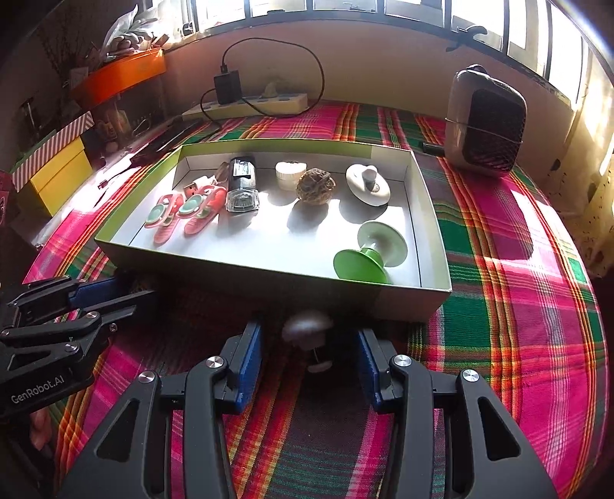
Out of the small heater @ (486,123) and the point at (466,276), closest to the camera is the point at (466,276).
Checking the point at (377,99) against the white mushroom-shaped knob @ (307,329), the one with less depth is the white mushroom-shaped knob @ (307,329).
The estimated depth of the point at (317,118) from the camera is 0.34 m.
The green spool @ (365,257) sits 0.11 m from the camera.
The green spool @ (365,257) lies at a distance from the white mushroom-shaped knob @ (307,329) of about 0.04 m.
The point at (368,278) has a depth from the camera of 0.11 m.
